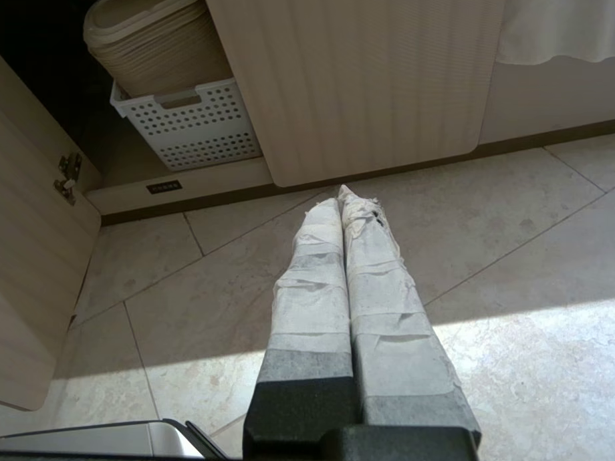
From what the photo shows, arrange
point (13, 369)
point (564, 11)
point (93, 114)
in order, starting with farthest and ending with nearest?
1. point (93, 114)
2. point (13, 369)
3. point (564, 11)

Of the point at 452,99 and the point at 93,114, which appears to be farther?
the point at 93,114

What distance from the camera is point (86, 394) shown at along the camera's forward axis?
781 mm

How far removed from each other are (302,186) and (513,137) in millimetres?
447

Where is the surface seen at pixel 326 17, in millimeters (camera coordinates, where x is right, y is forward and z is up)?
(28, 612, 304)

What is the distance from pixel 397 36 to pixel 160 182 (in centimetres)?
54.0

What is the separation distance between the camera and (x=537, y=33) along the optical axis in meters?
0.662

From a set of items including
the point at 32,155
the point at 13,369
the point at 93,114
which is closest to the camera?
the point at 13,369

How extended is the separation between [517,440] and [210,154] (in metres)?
0.751

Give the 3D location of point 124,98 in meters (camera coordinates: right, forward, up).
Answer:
(-0.345, 0.808, 0.249)

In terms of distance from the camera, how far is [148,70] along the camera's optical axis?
0.764 meters

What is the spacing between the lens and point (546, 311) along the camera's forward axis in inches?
27.80

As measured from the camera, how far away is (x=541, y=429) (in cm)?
61.4

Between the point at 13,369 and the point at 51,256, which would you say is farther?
the point at 51,256

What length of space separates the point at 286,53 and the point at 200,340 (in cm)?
52.2

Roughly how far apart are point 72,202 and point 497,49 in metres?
0.825

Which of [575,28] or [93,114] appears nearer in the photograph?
[575,28]

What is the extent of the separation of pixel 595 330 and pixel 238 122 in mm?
722

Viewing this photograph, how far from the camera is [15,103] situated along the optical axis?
0.753m

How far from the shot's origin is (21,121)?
0.760 m

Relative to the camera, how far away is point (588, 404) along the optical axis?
0.620 m

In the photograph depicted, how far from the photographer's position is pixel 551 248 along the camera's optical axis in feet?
2.514

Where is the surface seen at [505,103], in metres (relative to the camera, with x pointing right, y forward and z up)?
(0.361, 0.782, 0.233)
